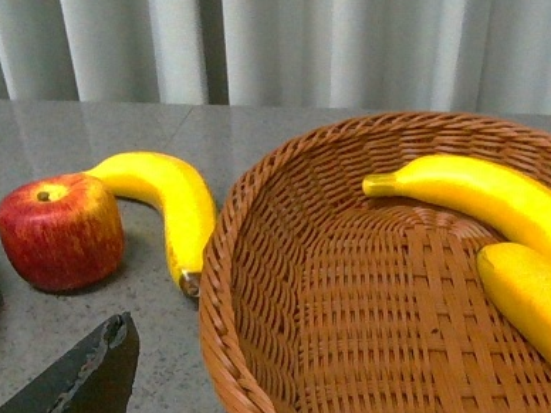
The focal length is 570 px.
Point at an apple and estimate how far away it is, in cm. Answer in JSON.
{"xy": [57, 223], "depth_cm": 32.7}
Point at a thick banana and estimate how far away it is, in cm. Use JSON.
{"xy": [493, 192], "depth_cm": 37.4}
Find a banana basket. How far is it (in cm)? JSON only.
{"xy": [367, 369], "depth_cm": 28.6}
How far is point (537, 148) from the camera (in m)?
0.395
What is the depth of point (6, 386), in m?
0.286
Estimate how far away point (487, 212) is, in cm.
37.6
